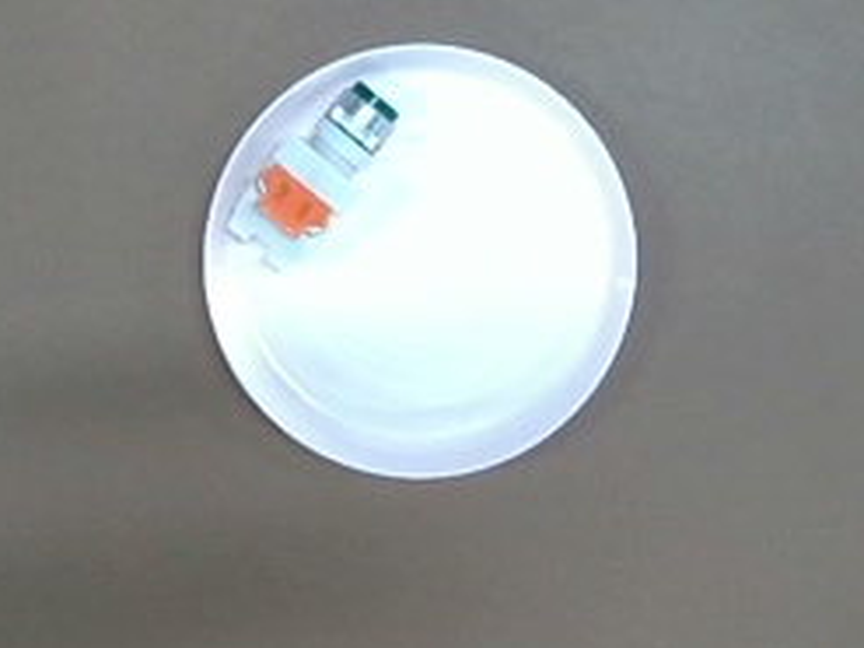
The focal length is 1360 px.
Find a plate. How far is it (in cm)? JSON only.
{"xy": [452, 316], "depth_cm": 59.6}
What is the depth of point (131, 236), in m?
0.598
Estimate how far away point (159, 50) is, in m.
0.586
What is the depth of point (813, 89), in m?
0.578
